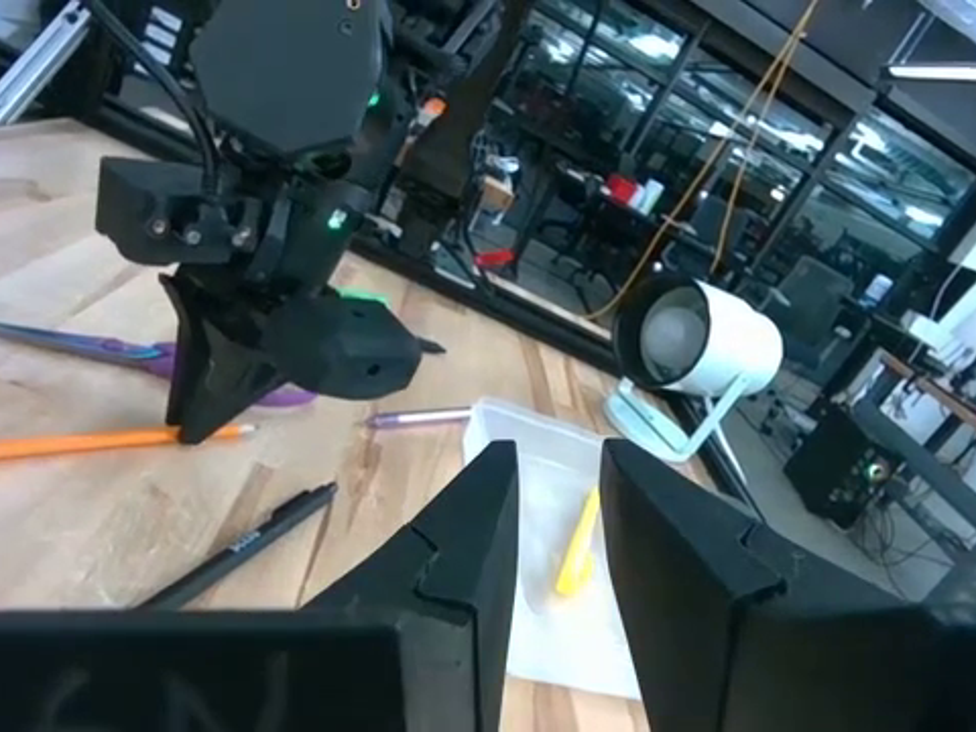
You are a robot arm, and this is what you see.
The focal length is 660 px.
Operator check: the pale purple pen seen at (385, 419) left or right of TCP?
left
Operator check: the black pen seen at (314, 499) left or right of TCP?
left
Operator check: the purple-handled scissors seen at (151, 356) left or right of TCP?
left
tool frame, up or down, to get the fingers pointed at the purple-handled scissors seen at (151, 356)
down
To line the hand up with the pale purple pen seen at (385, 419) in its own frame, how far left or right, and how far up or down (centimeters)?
9.9 to the left and 13.9 down
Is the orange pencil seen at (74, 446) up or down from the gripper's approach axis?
down
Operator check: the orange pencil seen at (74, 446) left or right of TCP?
left
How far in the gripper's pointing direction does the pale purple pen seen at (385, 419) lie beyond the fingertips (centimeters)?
31.6
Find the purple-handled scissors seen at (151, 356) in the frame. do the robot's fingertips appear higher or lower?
lower
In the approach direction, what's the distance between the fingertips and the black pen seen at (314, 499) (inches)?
7.9
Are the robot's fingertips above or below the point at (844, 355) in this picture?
below
